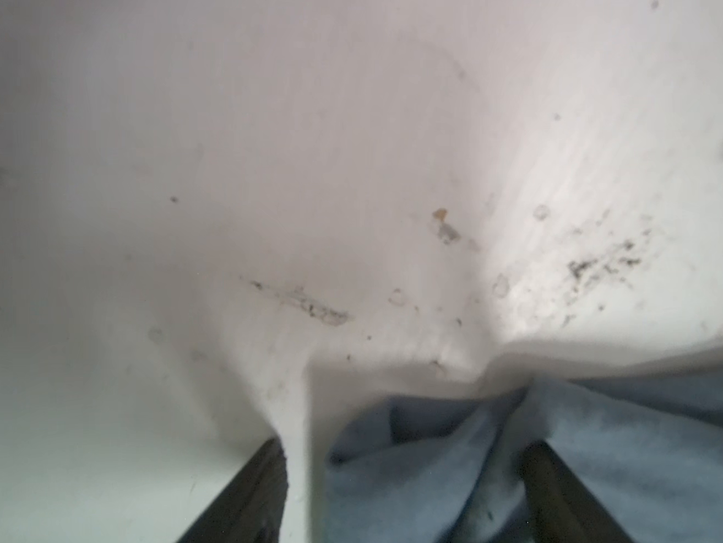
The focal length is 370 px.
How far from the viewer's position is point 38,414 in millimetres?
83

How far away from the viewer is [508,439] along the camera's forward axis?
0.081 m

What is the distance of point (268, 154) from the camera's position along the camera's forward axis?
0.063 m

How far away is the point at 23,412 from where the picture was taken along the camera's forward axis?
0.271 feet

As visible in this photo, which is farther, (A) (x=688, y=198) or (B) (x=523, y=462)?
(B) (x=523, y=462)

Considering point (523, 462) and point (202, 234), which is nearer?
point (202, 234)

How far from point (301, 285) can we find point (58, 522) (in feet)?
0.264

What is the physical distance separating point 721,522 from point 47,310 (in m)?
0.160

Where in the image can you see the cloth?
[442, 461]

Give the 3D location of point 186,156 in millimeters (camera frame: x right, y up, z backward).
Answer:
(-28, 18, -63)

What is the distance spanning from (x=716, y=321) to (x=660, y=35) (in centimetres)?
6.5

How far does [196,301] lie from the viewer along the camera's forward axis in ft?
0.241

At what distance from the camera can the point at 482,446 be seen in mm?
82

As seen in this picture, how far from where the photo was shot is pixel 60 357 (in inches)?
3.05

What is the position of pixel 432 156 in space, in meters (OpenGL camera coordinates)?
(0.013, 0.019, -0.063)

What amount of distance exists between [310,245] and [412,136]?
0.085ft

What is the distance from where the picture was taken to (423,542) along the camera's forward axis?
0.090 m

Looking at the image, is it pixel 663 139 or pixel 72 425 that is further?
pixel 72 425
